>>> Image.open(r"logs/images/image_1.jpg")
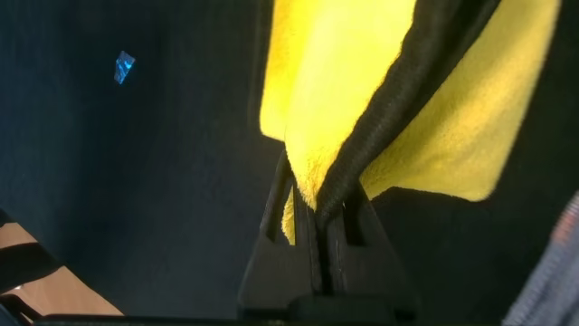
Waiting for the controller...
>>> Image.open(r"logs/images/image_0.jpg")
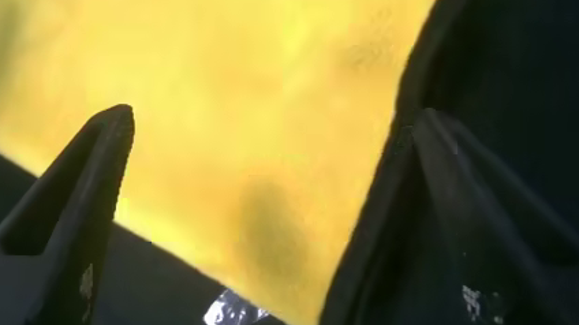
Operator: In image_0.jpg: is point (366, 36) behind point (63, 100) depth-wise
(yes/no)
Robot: no
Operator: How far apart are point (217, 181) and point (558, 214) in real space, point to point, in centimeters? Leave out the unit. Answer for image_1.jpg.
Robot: 20.9
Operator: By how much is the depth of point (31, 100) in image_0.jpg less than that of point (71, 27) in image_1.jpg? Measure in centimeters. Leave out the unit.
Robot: 4.5
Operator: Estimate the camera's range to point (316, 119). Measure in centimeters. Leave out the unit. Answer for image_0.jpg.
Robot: 17.5
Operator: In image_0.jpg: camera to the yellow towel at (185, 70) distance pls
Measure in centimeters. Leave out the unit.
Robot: 18.7
